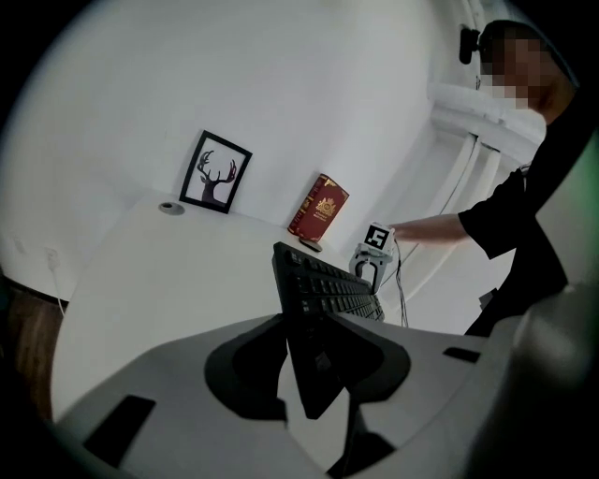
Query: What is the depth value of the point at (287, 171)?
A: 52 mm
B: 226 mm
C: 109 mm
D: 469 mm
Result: D
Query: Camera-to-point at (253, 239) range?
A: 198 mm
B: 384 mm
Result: B
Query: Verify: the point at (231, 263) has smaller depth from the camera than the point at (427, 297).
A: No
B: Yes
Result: B
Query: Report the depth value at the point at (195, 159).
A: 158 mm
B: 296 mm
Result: B
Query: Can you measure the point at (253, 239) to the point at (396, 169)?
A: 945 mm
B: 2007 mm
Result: A
